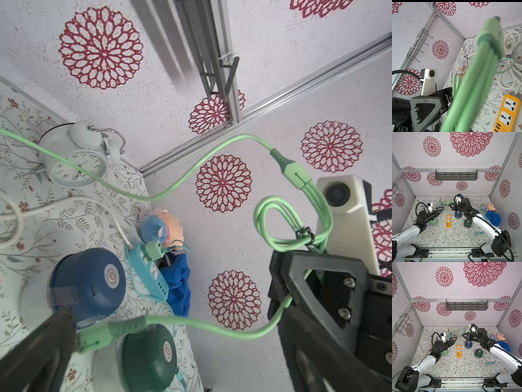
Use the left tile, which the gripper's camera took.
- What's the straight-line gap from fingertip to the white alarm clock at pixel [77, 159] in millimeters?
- Approximately 331 millimeters
